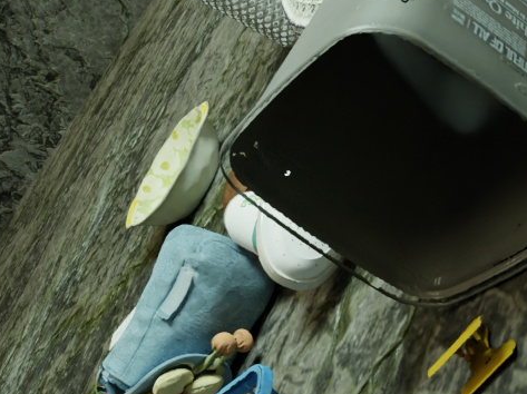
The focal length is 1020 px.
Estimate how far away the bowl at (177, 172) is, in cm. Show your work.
Edge pixels: (206, 101), (136, 226)
Actual size ≈ 20.2 cm
Size in pixels = √((206 − 136)² + (226 − 101)²) = 143 px
Depth = focal length × actual size / size in pixels = 1020 × 20.2 / 143 = 144.1 cm
